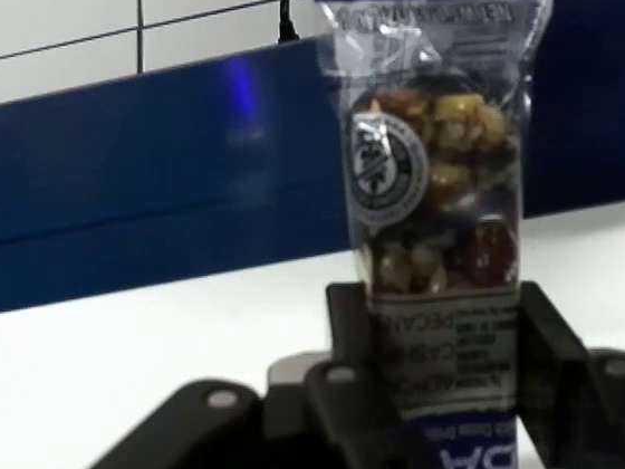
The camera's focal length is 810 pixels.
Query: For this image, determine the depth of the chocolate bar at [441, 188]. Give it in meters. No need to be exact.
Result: 0.15 m
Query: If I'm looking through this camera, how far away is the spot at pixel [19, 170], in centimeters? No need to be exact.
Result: 24 cm
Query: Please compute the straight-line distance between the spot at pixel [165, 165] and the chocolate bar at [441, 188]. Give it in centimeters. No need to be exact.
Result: 11 cm
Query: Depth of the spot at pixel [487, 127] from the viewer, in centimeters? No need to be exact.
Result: 14 cm
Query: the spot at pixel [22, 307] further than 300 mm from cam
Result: no
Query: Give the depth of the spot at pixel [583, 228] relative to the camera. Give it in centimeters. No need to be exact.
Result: 21 cm
